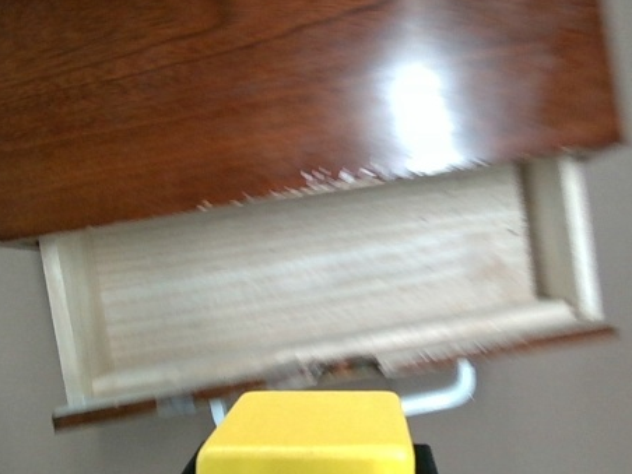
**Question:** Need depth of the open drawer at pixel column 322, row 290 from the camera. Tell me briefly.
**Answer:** Maybe 38.0 centimeters.

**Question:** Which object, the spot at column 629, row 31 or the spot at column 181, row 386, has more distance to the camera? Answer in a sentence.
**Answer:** The spot at column 629, row 31, it's more distant.

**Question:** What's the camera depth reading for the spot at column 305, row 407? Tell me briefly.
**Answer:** Close to 15.8 centimeters.

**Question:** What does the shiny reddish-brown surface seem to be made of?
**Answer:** Polished wood

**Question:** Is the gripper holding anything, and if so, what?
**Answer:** It doesn't seem to be holding anything

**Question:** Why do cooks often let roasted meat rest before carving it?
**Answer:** Resting helps the meat keep more of its juices when it is cut.

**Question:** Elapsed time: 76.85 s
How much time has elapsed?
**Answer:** 76.85 s

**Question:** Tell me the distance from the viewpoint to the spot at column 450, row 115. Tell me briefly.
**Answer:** Approximately 29.8 centimeters.

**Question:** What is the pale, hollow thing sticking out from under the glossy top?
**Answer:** An open drawer

